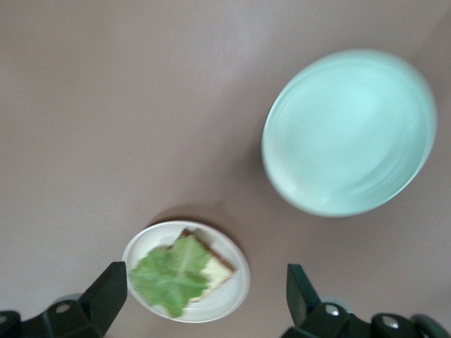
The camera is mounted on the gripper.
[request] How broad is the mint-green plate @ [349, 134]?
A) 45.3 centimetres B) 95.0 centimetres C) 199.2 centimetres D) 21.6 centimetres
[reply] D)
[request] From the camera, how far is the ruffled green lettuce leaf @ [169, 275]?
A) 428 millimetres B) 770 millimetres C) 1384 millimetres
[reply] A)
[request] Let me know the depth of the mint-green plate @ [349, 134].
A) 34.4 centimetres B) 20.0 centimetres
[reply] A)
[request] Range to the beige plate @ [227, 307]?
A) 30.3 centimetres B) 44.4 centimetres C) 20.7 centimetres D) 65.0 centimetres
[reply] B)
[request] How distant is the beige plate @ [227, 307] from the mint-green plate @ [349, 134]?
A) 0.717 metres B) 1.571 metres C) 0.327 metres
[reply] C)
